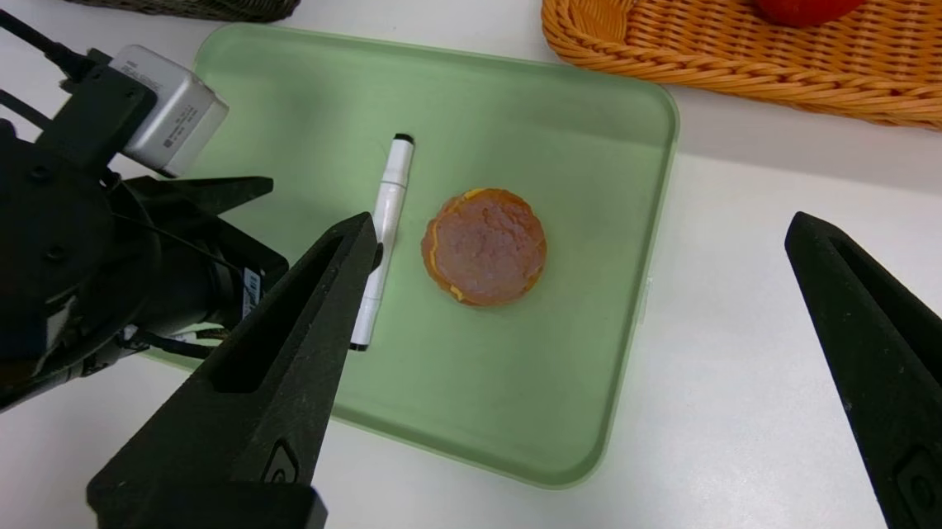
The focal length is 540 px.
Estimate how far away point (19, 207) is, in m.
0.182
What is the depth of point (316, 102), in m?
0.415
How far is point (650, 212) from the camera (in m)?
0.351
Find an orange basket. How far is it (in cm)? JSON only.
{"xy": [937, 59], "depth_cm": 32.2}
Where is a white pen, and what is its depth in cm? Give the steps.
Pixel: (398, 166)
Endpoints: (356, 350), (404, 134)
Span in the image = √((404 - 356)² + (350 - 134)²) = 221 px
True span ≈ 15.4 cm
Distance = focal length × true span / span in the image = 540 × 15.4 / 221 = 37.6 cm
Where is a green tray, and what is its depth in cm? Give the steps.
Pixel: (485, 383)
Endpoints: (366, 427), (446, 51)
Span in the image = √((446 - 366)² + (427 - 51)²) = 384 px
True span ≈ 27.4 cm
Distance = focal length × true span / span in the image = 540 × 27.4 / 384 = 38.5 cm
